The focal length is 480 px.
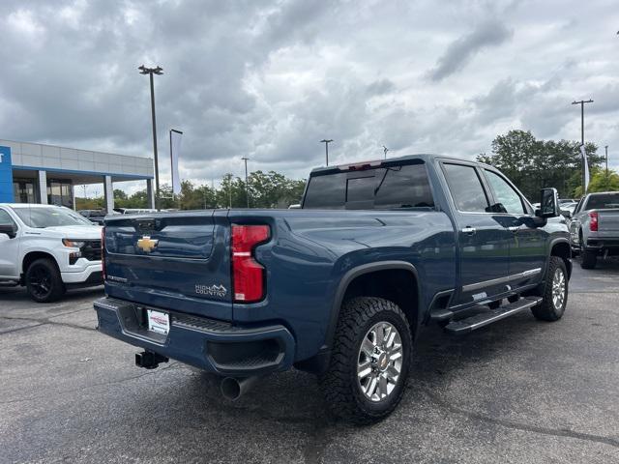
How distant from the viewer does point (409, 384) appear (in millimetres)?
3889

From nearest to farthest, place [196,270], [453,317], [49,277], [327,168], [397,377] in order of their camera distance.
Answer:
1. [196,270]
2. [397,377]
3. [453,317]
4. [327,168]
5. [49,277]

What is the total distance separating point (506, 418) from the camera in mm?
3244

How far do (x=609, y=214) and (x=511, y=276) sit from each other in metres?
6.25

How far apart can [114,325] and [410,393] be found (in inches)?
88.9

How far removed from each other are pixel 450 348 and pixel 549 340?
113 cm

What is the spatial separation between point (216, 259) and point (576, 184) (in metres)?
68.5

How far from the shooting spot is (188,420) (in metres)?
3.34

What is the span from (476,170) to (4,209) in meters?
7.76

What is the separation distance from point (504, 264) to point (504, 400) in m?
1.51

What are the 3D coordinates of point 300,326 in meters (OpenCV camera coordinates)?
(-0.05, 0.54, 2.75)

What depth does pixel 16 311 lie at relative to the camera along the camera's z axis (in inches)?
286

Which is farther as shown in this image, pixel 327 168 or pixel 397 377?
pixel 327 168

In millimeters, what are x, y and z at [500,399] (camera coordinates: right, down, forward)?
(1413, 1241, 3543)

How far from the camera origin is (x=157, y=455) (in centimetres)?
287

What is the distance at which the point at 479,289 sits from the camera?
430cm

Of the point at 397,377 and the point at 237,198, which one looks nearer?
the point at 397,377

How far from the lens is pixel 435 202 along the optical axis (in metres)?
4.02

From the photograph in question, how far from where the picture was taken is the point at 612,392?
3637 mm

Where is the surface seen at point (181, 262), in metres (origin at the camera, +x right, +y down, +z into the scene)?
(-0.78, 0.19, 2.92)

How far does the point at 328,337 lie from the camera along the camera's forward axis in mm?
2896

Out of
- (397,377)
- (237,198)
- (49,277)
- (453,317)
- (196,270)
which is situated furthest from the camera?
(237,198)

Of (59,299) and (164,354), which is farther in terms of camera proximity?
(59,299)
